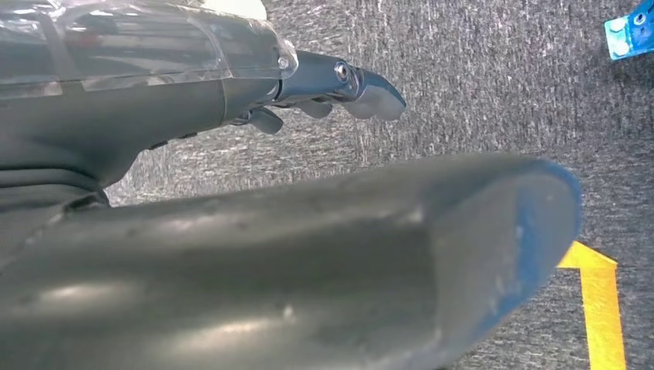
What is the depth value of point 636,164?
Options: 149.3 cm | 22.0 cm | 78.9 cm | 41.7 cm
41.7 cm

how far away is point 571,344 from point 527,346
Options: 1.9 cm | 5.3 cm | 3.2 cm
5.3 cm

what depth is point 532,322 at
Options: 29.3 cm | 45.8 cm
45.8 cm

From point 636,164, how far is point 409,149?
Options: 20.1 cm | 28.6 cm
28.6 cm

